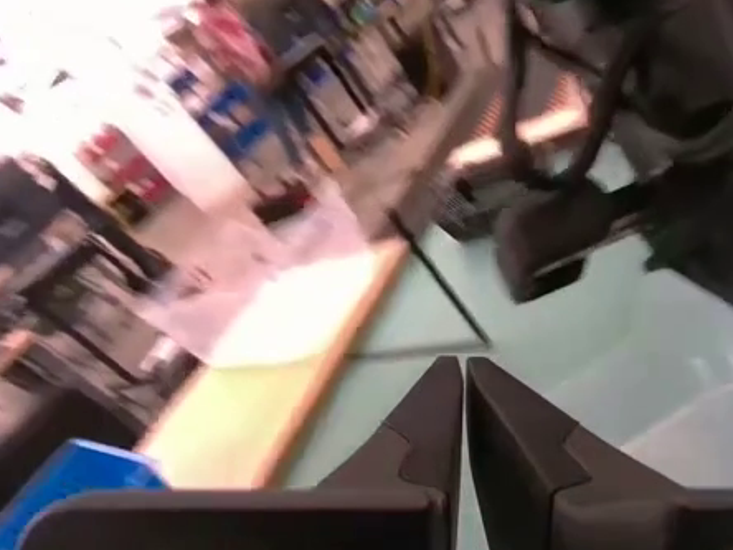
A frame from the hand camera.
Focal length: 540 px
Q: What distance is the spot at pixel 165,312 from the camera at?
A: 49.2 centimeters
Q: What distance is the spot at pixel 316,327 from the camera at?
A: 45.4 centimeters
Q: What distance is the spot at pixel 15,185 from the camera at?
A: 312.1 centimeters
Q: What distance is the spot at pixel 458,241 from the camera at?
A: 73.6 centimeters
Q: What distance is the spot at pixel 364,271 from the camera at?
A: 47.8 centimeters
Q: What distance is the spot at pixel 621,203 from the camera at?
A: 18.6 centimeters
